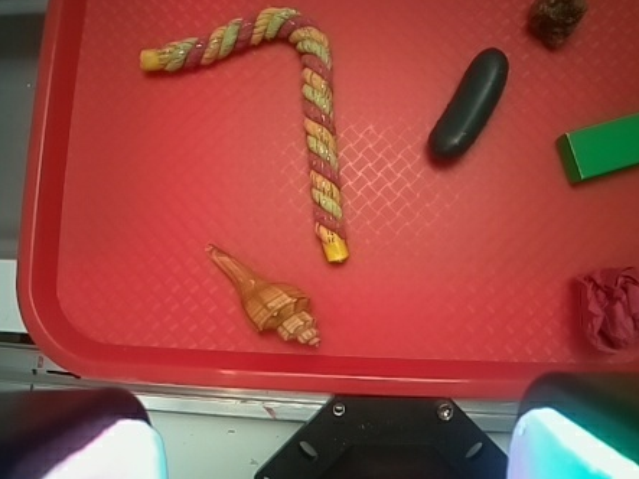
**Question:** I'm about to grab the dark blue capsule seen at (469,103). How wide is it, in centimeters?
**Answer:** Width-wise, the dark blue capsule seen at (469,103) comes in at 2.5 centimeters.

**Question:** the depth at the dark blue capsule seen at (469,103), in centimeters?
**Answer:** In camera coordinates, the dark blue capsule seen at (469,103) has a depth of 28.3 centimeters.

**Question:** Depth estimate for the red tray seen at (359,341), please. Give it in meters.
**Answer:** The camera is separated from the red tray seen at (359,341) by 0.287 meters.

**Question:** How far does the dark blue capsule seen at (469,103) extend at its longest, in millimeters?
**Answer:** The overall length of the dark blue capsule seen at (469,103) works out to 78 millimeters.

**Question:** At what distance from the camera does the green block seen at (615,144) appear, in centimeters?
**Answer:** Relative to the camera, the green block seen at (615,144) sits at a depth of 28.1 centimeters.

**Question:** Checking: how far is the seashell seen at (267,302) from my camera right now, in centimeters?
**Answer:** From the lens, the seashell seen at (267,302) is about 28.1 centimeters away.

